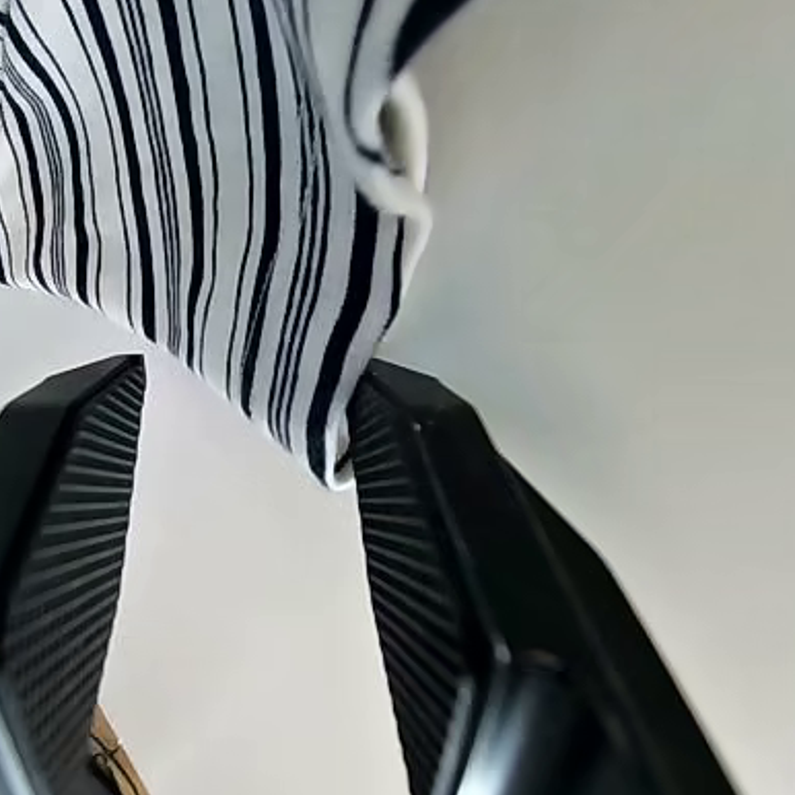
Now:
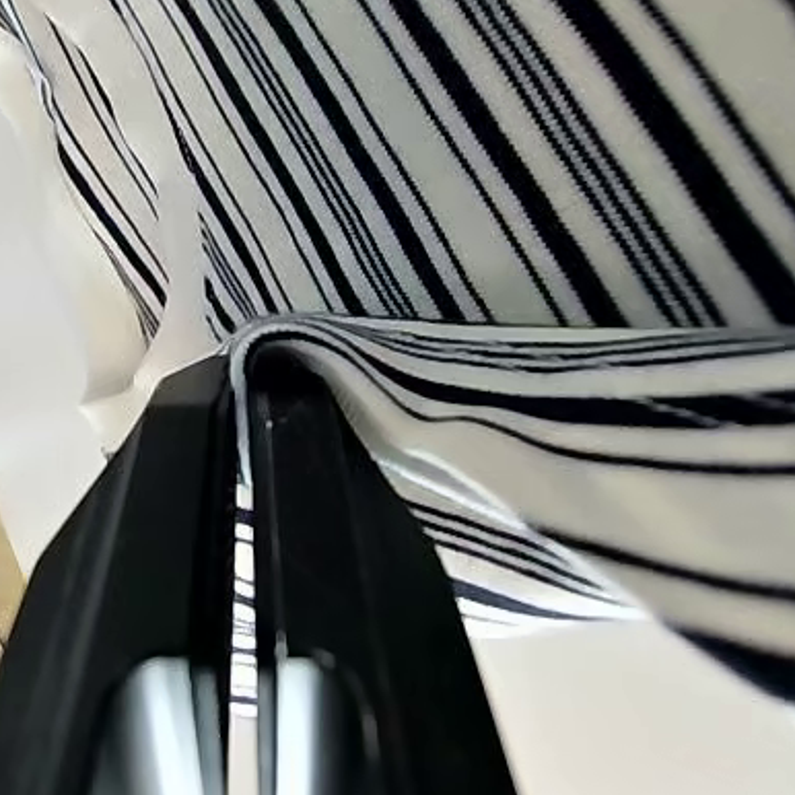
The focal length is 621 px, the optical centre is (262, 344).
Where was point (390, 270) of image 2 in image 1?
moved
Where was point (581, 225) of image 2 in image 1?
moved
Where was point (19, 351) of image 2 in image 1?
out of view
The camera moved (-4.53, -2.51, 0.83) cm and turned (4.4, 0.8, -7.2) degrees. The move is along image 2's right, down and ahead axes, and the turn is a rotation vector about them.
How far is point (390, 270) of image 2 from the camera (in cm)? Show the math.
Same point in image 1: it moved, so can't triangulate
Depth by eye ~ 10.1 cm
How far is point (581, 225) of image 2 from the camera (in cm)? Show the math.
Same point in image 1: it moved, so can't triangulate
Depth by eye ~ 7.7 cm
